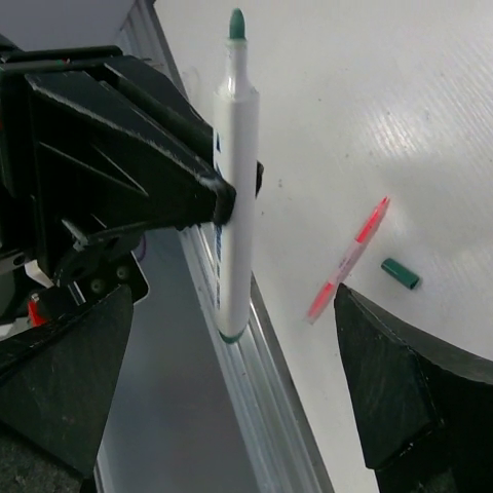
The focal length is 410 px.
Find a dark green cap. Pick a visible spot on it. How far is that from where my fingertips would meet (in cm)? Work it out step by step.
Where the fingertips would meet: at (231, 294), depth ≈ 14.9 cm
Dark green cap: at (389, 266), depth ≈ 33.8 cm
Ahead = object depth - fingertip depth = 33.8 - 14.9 = 18.9 cm
Right of the fingertips ≈ 12.6 cm
Down from the fingertips ≈ 0.0 cm
Distance = √(ahead² + right² + down²) = √(18.9² + 12.6² + 0.0²) = 22.7 cm
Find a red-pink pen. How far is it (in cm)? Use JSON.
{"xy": [353, 252], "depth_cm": 36.4}
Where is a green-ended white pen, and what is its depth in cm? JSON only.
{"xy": [236, 98], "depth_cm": 10.5}
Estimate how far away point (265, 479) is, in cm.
44.4
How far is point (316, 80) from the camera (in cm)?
39.6
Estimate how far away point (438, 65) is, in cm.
31.2
